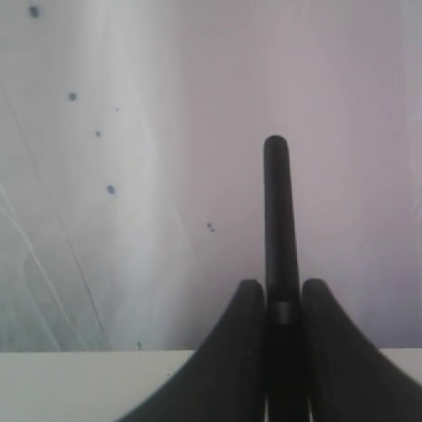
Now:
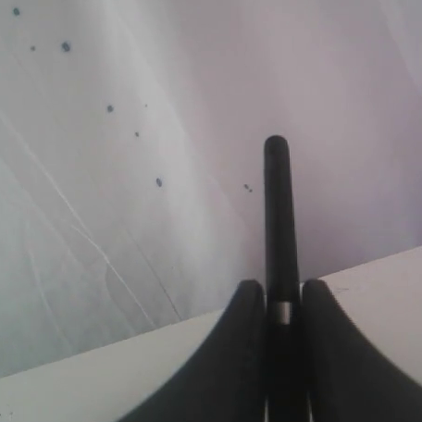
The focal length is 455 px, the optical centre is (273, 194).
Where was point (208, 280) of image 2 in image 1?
[141, 297]
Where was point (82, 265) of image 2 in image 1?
[0, 244]
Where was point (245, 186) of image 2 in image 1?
[207, 224]
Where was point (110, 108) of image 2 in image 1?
[73, 96]
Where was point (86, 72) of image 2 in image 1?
[52, 49]
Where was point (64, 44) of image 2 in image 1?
[32, 8]
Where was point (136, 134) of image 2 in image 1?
[97, 133]
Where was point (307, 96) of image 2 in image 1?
[300, 157]
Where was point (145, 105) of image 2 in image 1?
[116, 107]
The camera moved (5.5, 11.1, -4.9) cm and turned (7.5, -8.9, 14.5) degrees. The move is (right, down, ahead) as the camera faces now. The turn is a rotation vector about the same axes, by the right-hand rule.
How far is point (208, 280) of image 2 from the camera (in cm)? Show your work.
In image 1: (141, 297)
Lens distortion: small
Corrected for the turn = (141, 297) rotated by (-7.5, 8.9, -14.5) degrees = (248, 379)
Parallax in y = 379 - 280 = 99 px
Pixels from centre = 379 - 194 = 185 px
Depth = (focal length * move down - pixels from centre * move ahead) / parallax = (455 * 11.1 - 185 * (-4.9)) / 99 = (5050.5 - (-906.5)) / 99 = 5957 / 99 = 60.2 cm
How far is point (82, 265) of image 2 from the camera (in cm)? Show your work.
In image 1: (0, 244)
Lens distortion: small
Corrected for the turn = (0, 244) rotated by (-7.5, 8.9, -14.5) degrees = (108, 355)
Parallax in y = 355 - 265 = 90 px
Pixels from centre = 355 - 194 = 161 px
Depth = (focal length * move down - pixels from centre * move ahead) / parallax = (455 * 11.1 - 161 * (-4.9)) / 90 = (5050.5 - (-788.9)) / 90 = 5839.4 / 90 = 64.9 cm
